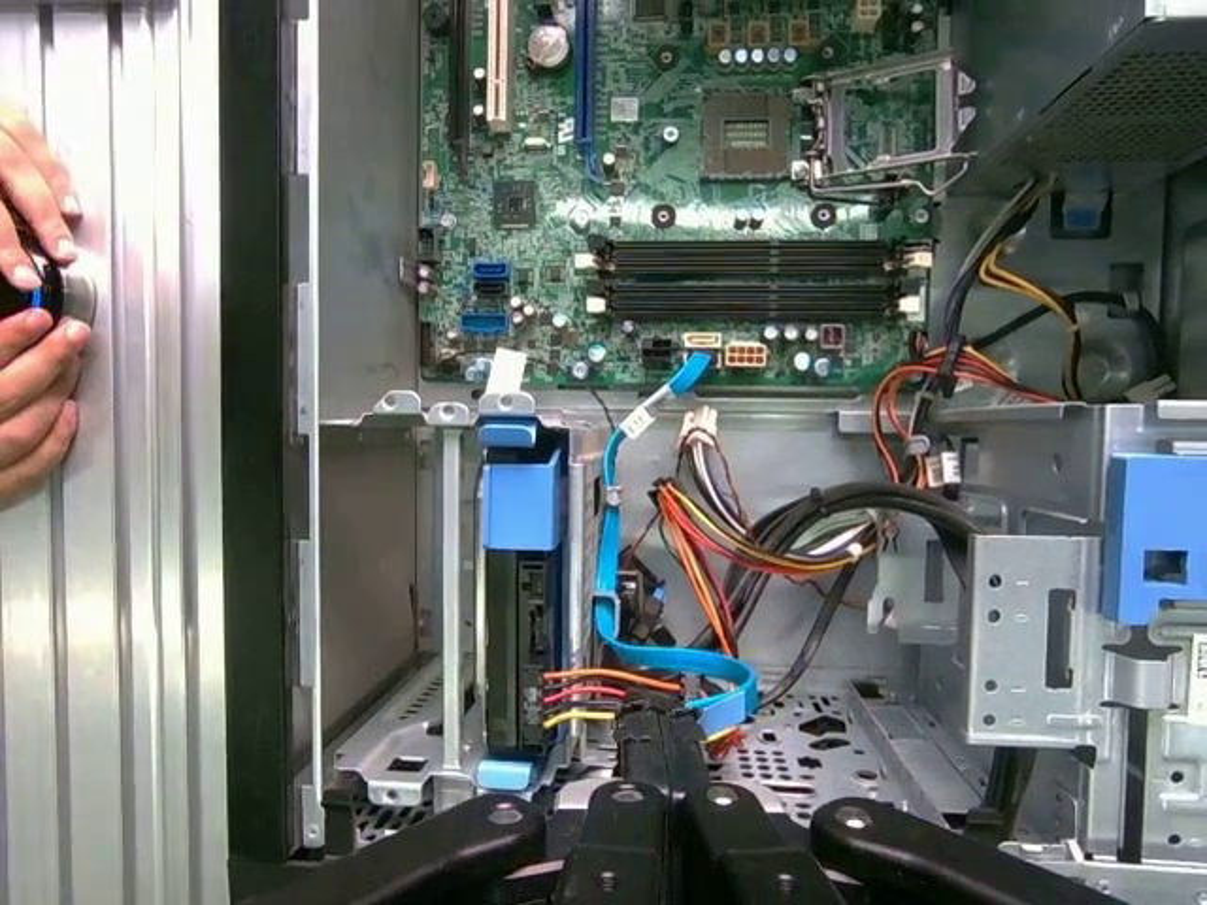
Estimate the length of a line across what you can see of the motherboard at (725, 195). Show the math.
Physical span ~ 24.4 cm
Endpoints: (423, 195), (932, 195)
Apparent span = 932 - 423 = 509 px
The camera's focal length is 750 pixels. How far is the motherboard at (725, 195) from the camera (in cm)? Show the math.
Depth = focal length * physical span / apparent span = 750 * 24.4 / 509 = 36.0 cm
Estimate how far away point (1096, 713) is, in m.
0.211
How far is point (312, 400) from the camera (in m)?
0.223
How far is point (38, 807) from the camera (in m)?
0.420
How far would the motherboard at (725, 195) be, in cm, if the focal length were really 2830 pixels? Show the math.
Depth = focal length * physical span / apparent span = 2830 * 24.4 / 509 = 135.7 cm
